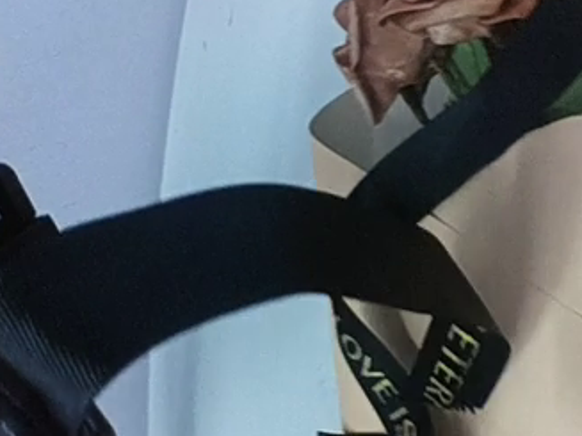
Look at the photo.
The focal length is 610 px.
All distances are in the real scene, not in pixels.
Kindly provide the distance between the point at (159,105) and the point at (177,70).
45mm
What depth does the camera see the point at (356,317) at?
210mm
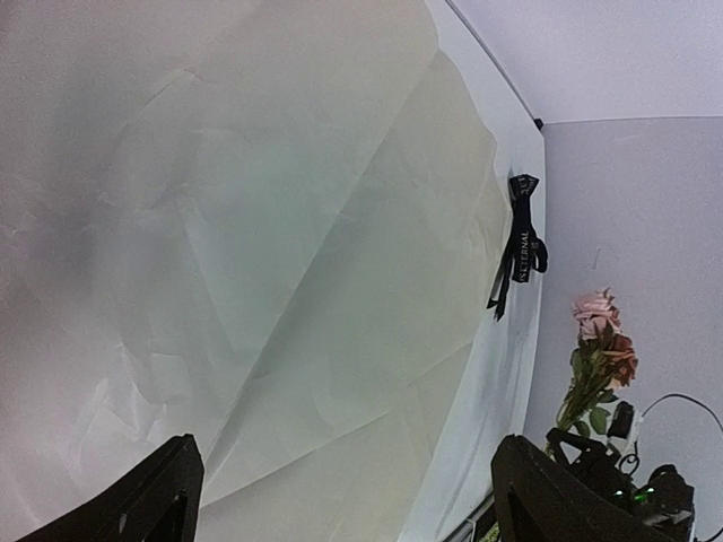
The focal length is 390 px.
Kindly provide the distance between the point at (106,42) and the point at (534,160).
714mm
What depth does the camera see the point at (154,361) at?
159mm
